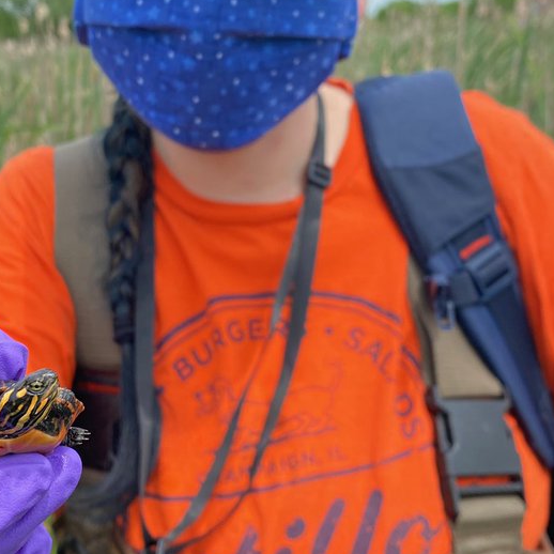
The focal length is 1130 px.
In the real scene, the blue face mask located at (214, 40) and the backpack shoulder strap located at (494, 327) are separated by 0.224 metres, point to point.
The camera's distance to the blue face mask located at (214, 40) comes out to 0.638 metres.
